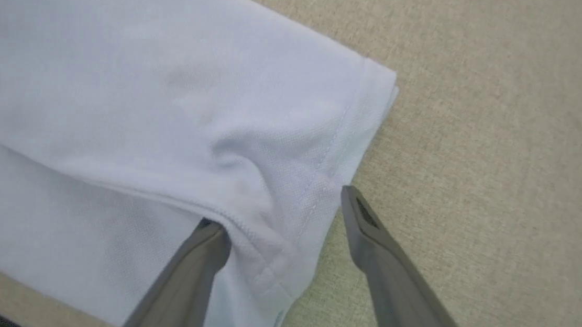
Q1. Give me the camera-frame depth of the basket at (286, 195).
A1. I can't find the basket in this picture.

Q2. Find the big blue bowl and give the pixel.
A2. I don't see a big blue bowl.

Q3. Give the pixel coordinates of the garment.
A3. (141, 102)

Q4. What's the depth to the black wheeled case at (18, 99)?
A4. I can't find the black wheeled case in this picture.

